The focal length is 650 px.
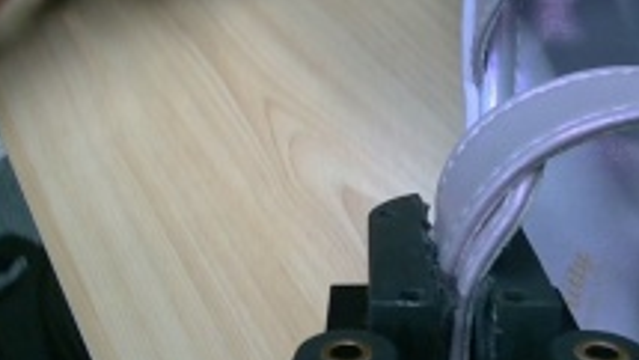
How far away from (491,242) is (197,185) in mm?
239

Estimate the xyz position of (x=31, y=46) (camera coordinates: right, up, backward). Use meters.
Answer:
(-0.173, 0.080, -0.412)

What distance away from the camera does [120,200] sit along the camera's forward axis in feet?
1.051

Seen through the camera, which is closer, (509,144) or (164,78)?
(509,144)

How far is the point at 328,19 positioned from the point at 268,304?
6.30 inches

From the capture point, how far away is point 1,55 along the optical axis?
416 millimetres

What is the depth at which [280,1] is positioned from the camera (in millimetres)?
366

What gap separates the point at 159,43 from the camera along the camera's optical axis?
14.84 inches

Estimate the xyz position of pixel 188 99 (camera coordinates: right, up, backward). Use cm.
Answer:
(-6.7, 4.1, -34.5)

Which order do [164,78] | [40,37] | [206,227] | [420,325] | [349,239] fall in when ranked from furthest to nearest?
[40,37]
[164,78]
[206,227]
[349,239]
[420,325]

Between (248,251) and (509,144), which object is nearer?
(509,144)

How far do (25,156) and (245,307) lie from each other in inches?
6.57

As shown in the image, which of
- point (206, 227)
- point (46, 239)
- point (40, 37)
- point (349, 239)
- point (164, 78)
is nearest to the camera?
point (349, 239)

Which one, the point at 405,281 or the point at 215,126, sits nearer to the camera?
the point at 405,281

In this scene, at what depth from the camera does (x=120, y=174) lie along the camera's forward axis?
0.330 m

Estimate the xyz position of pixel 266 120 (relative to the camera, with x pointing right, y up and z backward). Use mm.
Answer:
(-25, 29, -321)

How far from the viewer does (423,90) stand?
11.88 inches

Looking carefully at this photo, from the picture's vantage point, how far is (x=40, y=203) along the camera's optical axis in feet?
1.102

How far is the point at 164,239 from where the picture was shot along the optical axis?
0.300 metres

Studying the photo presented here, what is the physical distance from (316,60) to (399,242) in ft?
0.819

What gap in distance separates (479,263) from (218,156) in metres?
0.243

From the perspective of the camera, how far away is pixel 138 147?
0.337 metres
